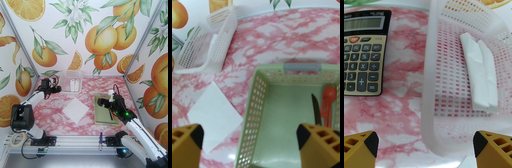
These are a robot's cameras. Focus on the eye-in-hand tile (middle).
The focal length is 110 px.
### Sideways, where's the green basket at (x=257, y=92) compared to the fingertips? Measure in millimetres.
14 millimetres right.

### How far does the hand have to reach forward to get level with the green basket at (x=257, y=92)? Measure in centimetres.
15.0 centimetres forward.

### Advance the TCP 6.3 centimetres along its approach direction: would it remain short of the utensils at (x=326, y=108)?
yes

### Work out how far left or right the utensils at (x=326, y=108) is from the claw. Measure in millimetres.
Close to 177 millimetres right.

